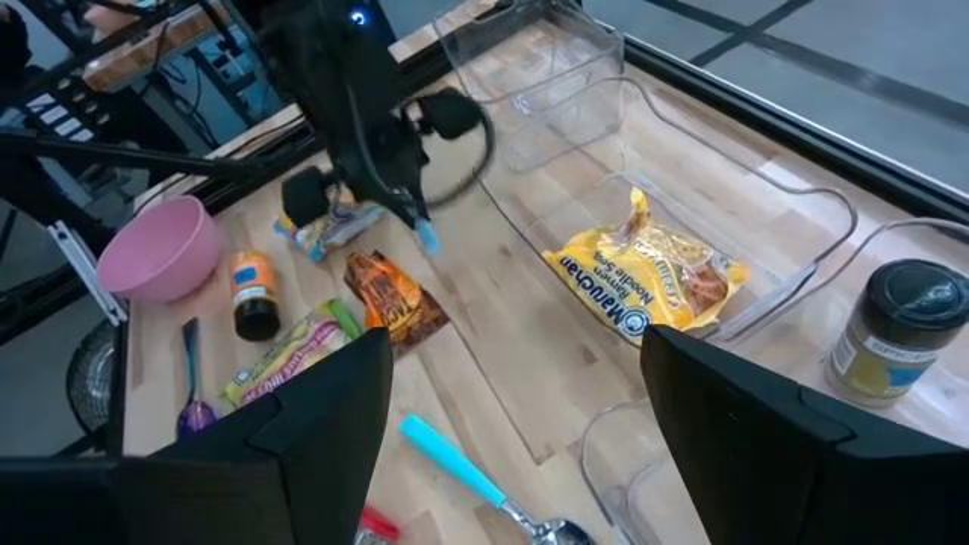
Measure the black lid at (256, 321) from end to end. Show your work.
Real size ~ 4.2 cm
Opposite edges: (253, 300), (260, 339)
Apparent size = sqrt((260 - 253)**2 + (339 - 300)**2) = 40 px
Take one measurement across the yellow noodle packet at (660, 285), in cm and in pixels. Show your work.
Real size ~ 12.1 cm
Opposite edges: (587, 232), (712, 322)
Apparent size = sqrt((712 - 587)**2 + (322 - 232)**2) = 154 px
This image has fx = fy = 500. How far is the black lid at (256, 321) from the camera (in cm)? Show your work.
Distance from the camera = focal length * real size / apparent size = 500 * 4.2 / 40 = 52.5 cm
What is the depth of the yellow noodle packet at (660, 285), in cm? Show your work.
Distance from the camera = focal length * real size / apparent size = 500 * 12.1 / 154 = 39.3 cm
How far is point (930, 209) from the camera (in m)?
0.38
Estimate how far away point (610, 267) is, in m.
0.39
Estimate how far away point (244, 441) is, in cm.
6.0
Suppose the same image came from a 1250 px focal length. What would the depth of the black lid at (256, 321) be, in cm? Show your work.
Distance from the camera = focal length * real size / apparent size = 1250 * 4.2 / 40 = 131.2 cm
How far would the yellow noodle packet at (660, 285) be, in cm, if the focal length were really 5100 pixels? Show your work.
Distance from the camera = focal length * real size / apparent size = 5100 * 12.1 / 154 = 400.7 cm
